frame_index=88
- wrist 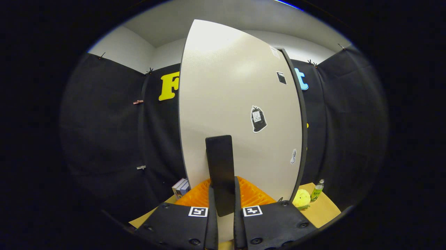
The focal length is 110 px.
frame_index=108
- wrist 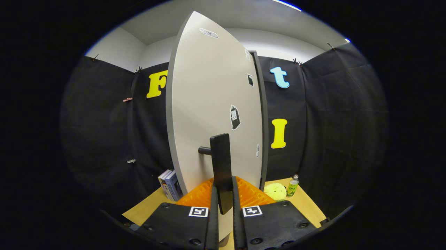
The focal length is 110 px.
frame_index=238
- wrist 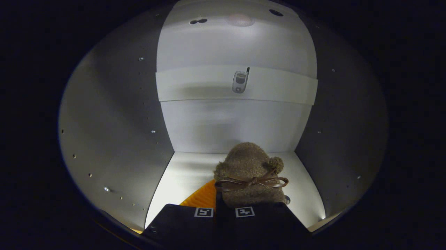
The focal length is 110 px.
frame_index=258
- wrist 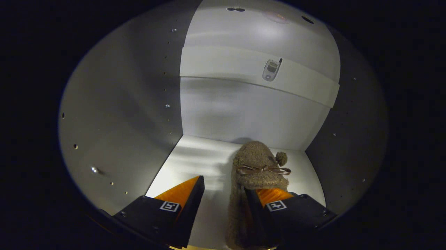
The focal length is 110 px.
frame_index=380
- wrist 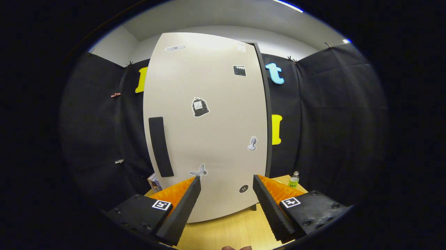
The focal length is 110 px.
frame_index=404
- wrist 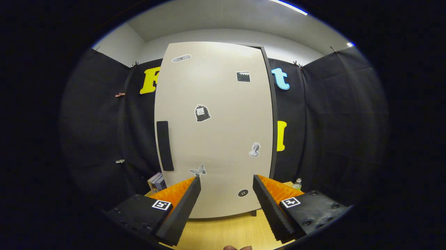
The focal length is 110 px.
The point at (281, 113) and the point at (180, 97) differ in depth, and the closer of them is the point at (180, 97).
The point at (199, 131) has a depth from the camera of 26.4 centimetres.
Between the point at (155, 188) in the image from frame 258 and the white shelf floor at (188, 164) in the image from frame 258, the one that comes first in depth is the point at (155, 188) in the image from frame 258.
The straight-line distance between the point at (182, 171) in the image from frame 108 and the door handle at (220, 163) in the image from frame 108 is 5.0 centimetres.
